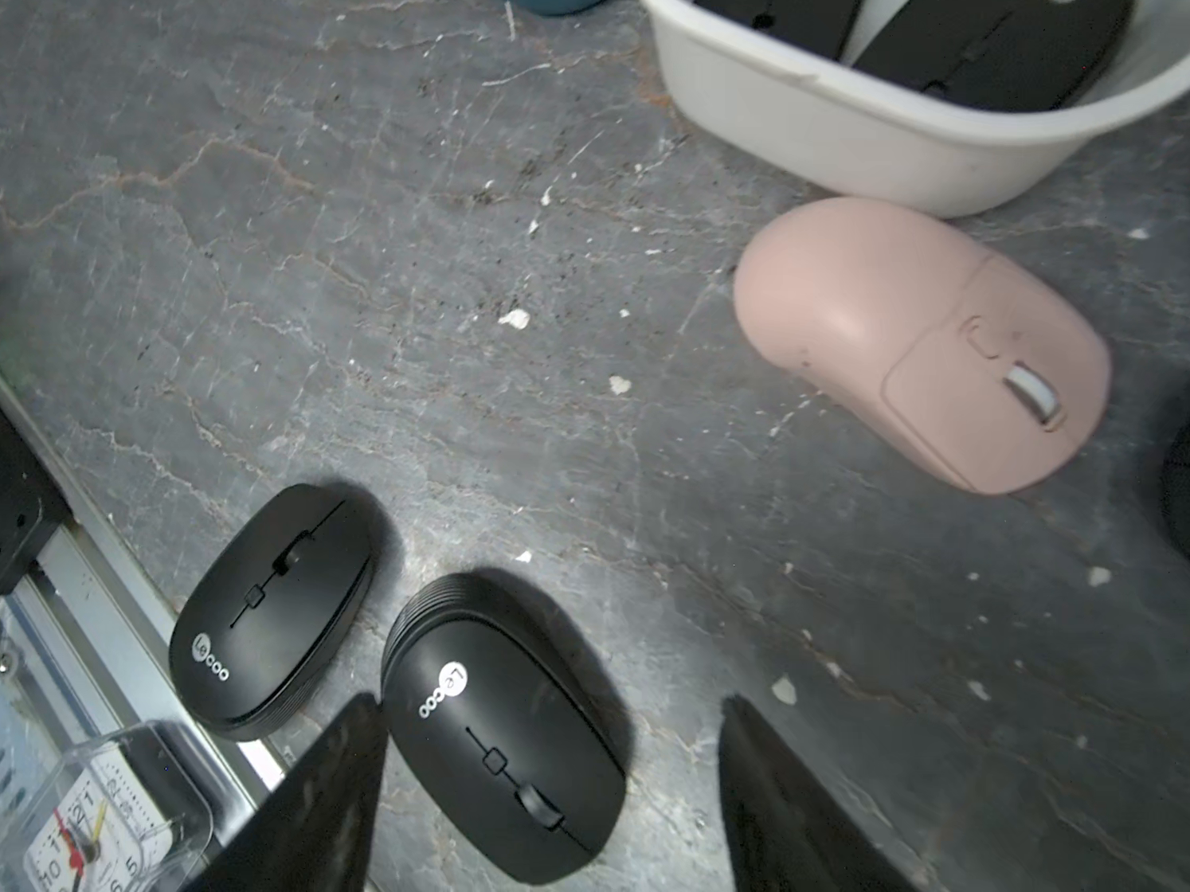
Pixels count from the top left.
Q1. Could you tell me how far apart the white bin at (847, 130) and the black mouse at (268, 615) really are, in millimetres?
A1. 246 mm.

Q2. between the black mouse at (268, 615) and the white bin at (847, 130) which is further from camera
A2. The black mouse.

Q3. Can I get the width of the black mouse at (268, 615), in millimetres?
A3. 59 mm.

